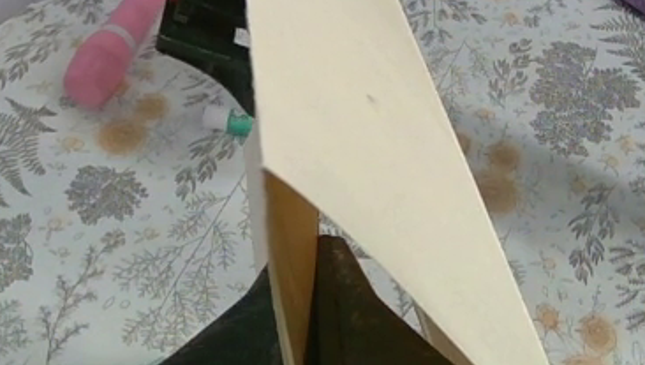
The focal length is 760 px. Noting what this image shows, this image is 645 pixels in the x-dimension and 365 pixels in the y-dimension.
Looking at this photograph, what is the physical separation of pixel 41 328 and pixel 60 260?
0.183 feet

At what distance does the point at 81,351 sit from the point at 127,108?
0.23 m

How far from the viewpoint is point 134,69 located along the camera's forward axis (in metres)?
0.69

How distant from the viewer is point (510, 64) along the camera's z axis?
2.412ft

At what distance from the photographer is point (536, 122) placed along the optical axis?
69.2 cm

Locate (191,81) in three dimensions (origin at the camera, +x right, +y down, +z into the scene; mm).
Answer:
(-118, -91, 681)

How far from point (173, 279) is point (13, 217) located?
0.14 metres

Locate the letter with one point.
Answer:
(351, 97)

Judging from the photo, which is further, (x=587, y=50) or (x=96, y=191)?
(x=587, y=50)

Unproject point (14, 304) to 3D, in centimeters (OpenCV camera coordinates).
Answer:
(-21.7, 8.5, 53.7)

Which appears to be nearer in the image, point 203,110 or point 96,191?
point 96,191

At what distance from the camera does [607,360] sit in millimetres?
553

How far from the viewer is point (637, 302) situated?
0.59 m

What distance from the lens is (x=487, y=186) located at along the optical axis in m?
0.64

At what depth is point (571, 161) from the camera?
0.67 m

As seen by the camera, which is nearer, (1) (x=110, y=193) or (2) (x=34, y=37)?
(1) (x=110, y=193)

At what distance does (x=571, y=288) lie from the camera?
587mm

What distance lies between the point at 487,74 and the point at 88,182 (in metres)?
0.38
